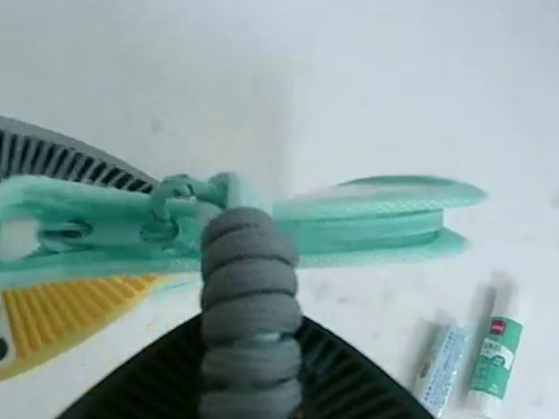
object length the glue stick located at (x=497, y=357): 8.8 cm
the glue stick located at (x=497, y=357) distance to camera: 36.3 cm
